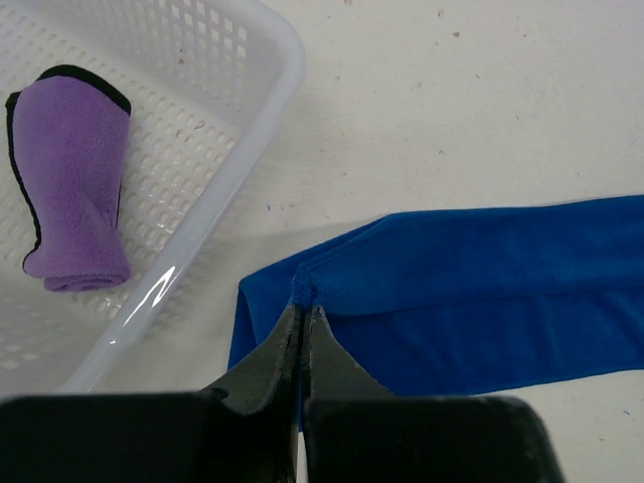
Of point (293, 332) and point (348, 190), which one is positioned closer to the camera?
point (293, 332)

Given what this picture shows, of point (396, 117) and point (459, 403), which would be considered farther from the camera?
point (396, 117)

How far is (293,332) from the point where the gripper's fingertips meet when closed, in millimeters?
36

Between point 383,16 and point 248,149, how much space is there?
24.2cm

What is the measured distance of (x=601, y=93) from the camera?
379 millimetres

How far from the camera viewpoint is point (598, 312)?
0.328 meters

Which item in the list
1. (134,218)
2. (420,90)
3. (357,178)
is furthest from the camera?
(420,90)

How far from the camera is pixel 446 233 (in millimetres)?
315

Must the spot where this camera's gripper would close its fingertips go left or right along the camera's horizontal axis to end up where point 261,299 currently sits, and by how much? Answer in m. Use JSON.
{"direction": "left", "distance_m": 0.043}

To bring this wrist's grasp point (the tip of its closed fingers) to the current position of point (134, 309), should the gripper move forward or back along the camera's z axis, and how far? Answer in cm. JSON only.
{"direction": "forward", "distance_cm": 4.2}

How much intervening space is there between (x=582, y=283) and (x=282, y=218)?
0.254 meters

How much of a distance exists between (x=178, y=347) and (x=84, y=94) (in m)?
0.186

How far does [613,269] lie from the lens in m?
0.331

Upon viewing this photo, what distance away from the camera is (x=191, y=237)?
0.662 feet

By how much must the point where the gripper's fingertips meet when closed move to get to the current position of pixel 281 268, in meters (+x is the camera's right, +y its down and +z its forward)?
(-0.029, -0.006, 0.158)

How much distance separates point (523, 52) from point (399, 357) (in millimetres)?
315

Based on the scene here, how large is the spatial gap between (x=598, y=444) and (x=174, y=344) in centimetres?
34.1

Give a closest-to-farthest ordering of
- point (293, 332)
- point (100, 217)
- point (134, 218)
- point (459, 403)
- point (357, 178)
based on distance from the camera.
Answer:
point (459, 403)
point (293, 332)
point (100, 217)
point (134, 218)
point (357, 178)

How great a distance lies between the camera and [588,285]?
0.325 m

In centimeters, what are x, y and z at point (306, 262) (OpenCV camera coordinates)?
(-1.7, 1.3, 30.0)

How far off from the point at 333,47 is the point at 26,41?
253 mm

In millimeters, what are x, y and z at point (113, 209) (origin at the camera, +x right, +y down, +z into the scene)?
(-153, -25, 277)

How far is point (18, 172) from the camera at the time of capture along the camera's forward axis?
252 millimetres

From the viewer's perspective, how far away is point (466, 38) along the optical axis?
37.3 cm

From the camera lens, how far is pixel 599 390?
12.57 inches

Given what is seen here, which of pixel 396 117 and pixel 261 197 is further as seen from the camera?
pixel 396 117

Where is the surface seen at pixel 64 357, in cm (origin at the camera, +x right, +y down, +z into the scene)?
(-15.9, 6.8, 23.3)
